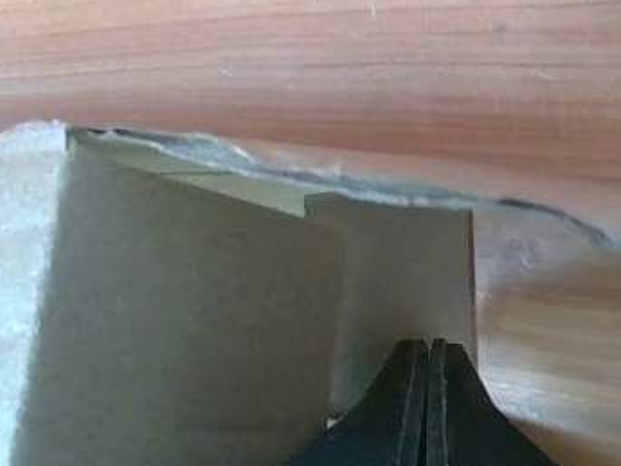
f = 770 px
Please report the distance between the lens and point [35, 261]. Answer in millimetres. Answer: 84 mm
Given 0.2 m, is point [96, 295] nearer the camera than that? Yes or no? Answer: yes
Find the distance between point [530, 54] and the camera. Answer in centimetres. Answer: 14.4 cm
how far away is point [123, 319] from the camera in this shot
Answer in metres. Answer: 0.090 m
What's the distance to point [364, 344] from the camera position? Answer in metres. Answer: 0.129 m
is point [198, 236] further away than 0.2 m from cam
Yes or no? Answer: no
